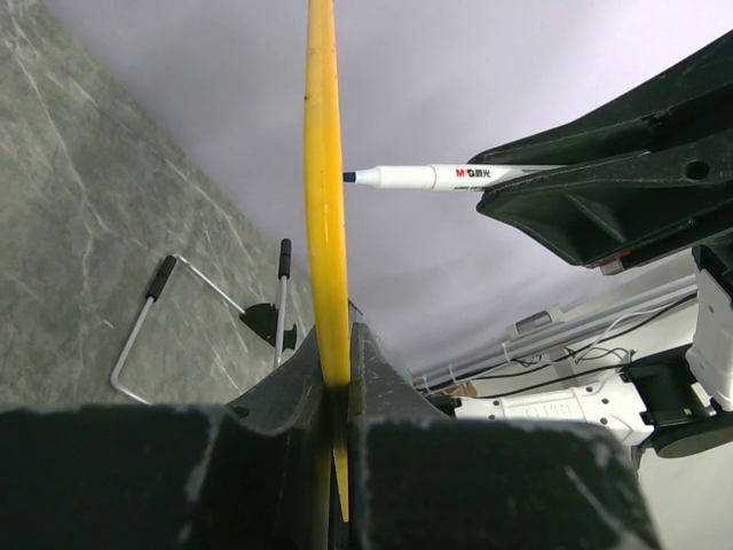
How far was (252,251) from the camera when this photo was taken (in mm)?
566

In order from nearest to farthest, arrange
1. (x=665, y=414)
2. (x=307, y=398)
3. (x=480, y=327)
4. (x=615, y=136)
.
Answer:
(x=307, y=398) → (x=615, y=136) → (x=665, y=414) → (x=480, y=327)

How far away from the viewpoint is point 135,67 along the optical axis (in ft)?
1.591

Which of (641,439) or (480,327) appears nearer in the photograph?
(641,439)

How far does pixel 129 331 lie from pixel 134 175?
0.551 ft

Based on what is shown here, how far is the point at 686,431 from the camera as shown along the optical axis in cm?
43.5

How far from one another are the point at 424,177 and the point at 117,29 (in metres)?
0.468

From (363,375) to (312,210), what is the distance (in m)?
0.043

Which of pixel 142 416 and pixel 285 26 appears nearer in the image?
pixel 142 416

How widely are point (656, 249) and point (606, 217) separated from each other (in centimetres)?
3.6

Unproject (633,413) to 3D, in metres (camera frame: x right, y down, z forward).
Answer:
(0.273, 0.137, 0.450)

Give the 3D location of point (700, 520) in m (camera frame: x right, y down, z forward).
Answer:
(1.141, 0.826, 1.512)

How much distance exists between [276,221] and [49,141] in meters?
0.302

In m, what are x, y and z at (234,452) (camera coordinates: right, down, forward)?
(-0.010, 0.014, 0.035)

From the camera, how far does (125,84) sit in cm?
49.7

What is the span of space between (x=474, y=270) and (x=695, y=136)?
55.9cm

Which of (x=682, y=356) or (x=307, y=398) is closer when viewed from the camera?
(x=307, y=398)

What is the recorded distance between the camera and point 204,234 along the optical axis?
495 millimetres

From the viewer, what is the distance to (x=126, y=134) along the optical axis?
44.9 cm

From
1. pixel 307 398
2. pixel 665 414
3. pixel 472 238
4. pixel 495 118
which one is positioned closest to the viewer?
pixel 307 398

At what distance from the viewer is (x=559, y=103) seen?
0.550 meters

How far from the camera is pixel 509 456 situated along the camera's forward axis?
3.1 centimetres

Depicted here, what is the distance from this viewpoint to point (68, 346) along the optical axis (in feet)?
1.002
